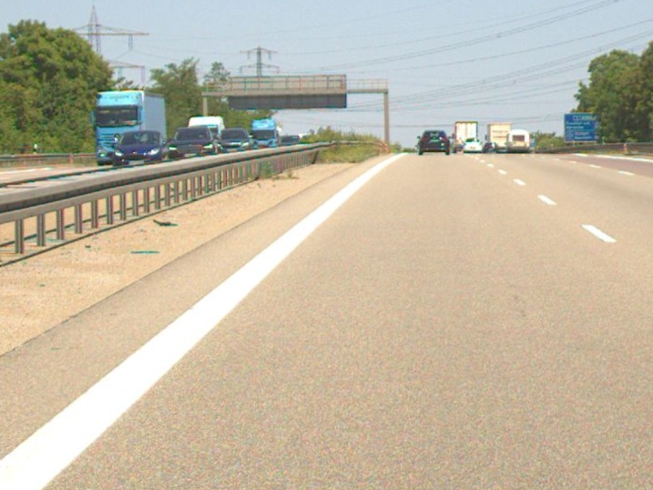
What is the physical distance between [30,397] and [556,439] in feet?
11.1

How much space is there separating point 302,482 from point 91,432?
6.74ft

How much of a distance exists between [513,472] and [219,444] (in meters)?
1.67

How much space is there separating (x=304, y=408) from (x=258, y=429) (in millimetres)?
1174

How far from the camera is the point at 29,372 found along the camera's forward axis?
1820 centimetres

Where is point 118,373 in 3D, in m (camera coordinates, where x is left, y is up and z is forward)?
(1.20, -0.74, 18.17)

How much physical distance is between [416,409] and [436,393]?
95 cm

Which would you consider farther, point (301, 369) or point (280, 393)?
point (301, 369)

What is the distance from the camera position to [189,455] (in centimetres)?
1377

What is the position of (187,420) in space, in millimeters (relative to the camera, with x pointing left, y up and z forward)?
(679, -850, 15317)

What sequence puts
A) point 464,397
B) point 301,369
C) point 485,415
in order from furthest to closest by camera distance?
1. point 301,369
2. point 464,397
3. point 485,415

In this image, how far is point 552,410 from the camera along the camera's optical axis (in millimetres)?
16003

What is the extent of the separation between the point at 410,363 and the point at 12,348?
263 centimetres

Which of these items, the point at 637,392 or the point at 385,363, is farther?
the point at 385,363

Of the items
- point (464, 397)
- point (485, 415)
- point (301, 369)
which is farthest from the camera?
point (301, 369)

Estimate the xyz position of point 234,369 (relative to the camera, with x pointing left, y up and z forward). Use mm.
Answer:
(533, -720, 18238)

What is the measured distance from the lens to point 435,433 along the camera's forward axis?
583 inches

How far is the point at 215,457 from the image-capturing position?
13.8 meters

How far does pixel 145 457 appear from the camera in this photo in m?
13.8

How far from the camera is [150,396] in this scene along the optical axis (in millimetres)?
16648

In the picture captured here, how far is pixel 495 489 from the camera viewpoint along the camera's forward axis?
12.6m

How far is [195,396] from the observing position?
16.6 m

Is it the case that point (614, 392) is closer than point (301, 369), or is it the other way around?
point (614, 392)
